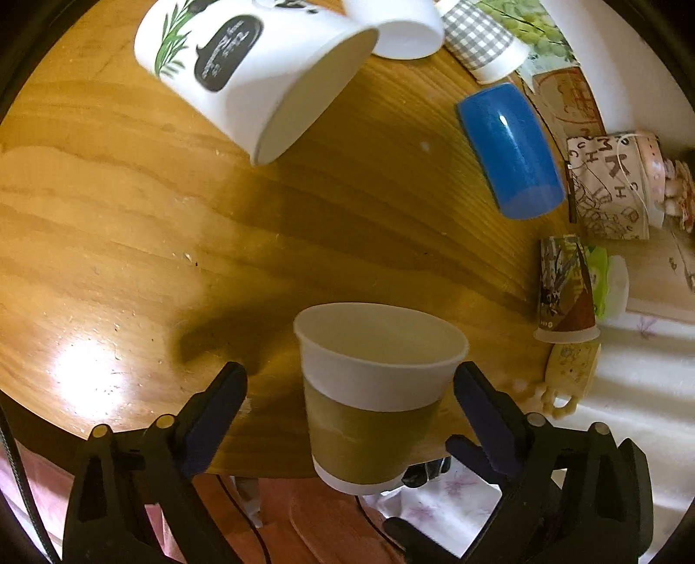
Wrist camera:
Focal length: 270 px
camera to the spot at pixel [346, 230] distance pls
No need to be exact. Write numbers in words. Fourteen centimetres
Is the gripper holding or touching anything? It has a white and tan cup between its black fingers.
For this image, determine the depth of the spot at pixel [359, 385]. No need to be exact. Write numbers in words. Eight centimetres
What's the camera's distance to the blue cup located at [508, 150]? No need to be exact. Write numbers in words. Fourteen centimetres
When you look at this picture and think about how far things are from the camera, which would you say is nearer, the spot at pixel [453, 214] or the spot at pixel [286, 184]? The spot at pixel [286, 184]
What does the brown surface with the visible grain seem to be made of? Varnished wood
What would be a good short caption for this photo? Assorted cups around a wooden tabletop
